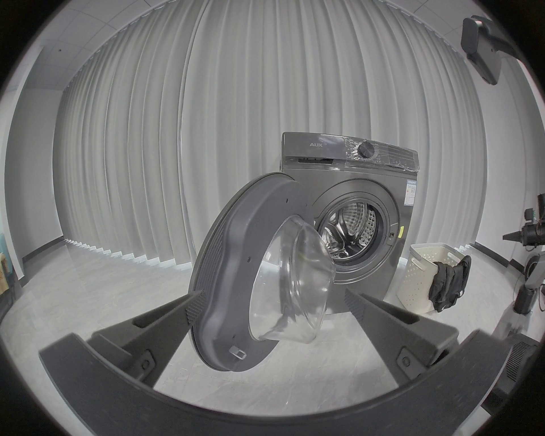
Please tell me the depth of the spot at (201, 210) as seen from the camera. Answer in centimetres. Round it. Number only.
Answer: 97
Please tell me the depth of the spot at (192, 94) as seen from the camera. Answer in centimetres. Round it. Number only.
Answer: 73
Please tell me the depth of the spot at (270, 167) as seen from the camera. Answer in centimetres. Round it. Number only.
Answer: 94
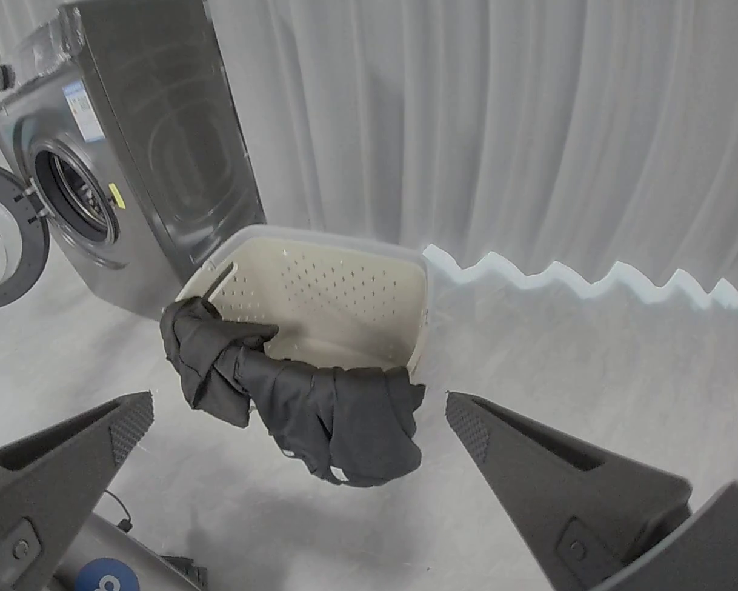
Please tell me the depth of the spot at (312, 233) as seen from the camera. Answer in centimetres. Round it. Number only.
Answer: 57
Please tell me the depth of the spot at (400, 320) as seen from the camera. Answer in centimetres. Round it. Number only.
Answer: 64
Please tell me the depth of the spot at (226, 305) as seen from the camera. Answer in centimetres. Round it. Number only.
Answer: 58
